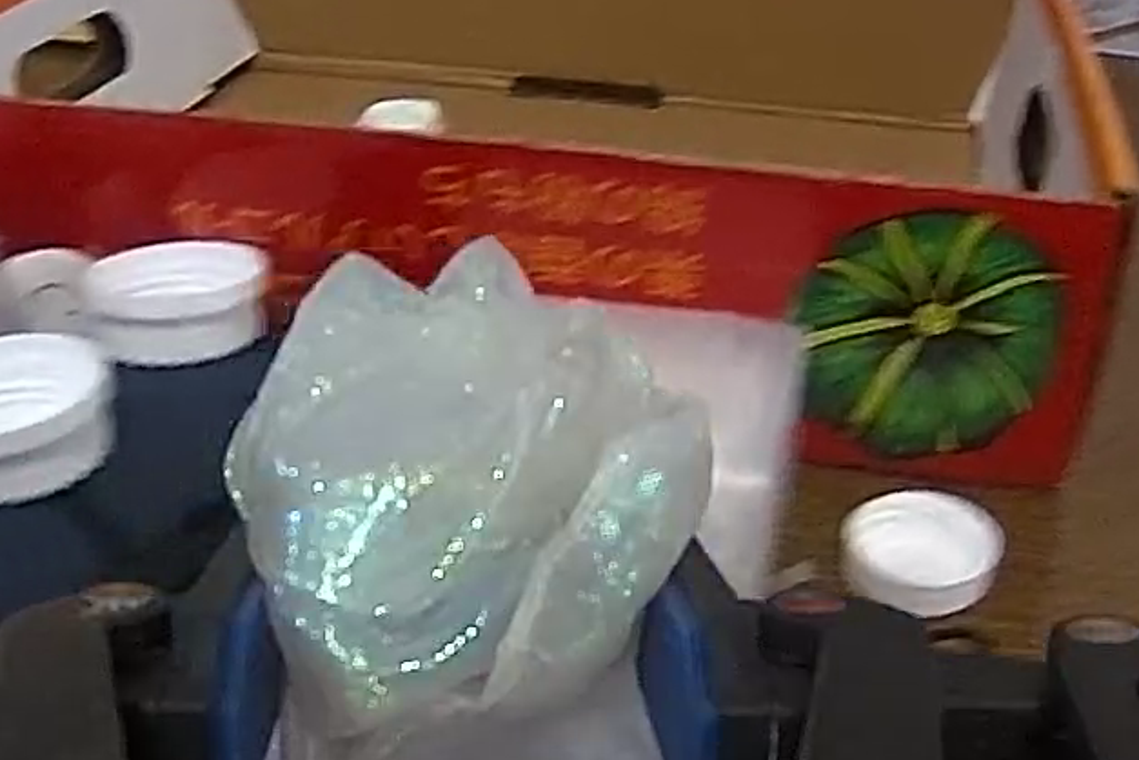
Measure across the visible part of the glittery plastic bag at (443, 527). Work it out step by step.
Physical size ≈ 4.0 cm
Edges: (233, 494), (673, 565)
Size in the image = √((673 − 233)² + (565 − 494)²) = 446 px
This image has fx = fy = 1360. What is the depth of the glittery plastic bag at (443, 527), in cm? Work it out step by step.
Depth = focal length × physical size / size in the image = 1360 × 4.0 / 446 = 12.2 cm
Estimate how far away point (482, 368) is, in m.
0.127
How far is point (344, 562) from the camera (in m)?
0.111
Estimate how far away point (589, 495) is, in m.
0.117
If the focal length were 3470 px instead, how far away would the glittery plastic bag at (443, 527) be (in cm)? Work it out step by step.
Depth = focal length × physical size / size in the image = 3470 × 4.0 / 446 = 31.1 cm
